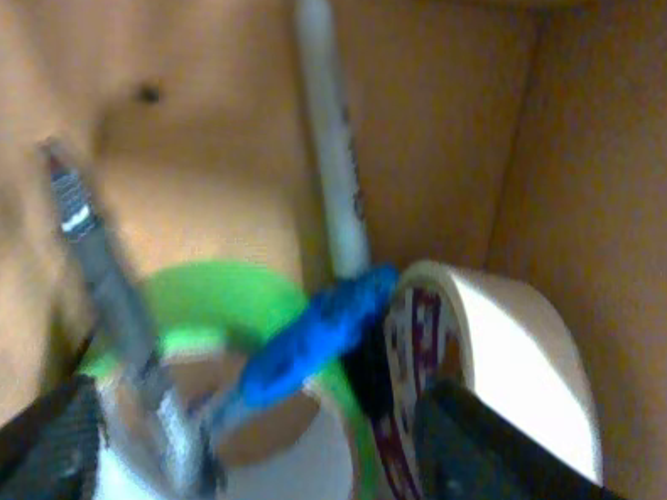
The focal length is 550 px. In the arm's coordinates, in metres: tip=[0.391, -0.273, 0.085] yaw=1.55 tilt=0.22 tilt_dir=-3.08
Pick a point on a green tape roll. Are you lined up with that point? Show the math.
Green tape roll: pixel (223, 303)
Spot straight below the gripper: (270, 250)
Gap right in the picture ≈ -0.013 m
Gap up in the picture ≈ -0.005 m
Picture right, in the arm's axes = (cos(yaw), sin(yaw)) = (cos(1.55), sin(1.55)) = (0.021, 1.000)
Picture up, in the arm's axes = (-sin(yaw), cos(yaw)) = (-1.000, 0.021)
Move = gap right × picture right + gap up × picture up = -0.013 × (0.021, 1.000) + (-0.005) × (-1.000, 0.021) = (0.005, -0.013) m
Goal = tip + move = (0.391, -0.273) + (0.005, -0.013) = (0.396, -0.286) m
Distance to move = √(0.005² + (-0.013)²) = 0.014 m
Lined up (within 0.02 m)? 0.014 < 0.02, so yes
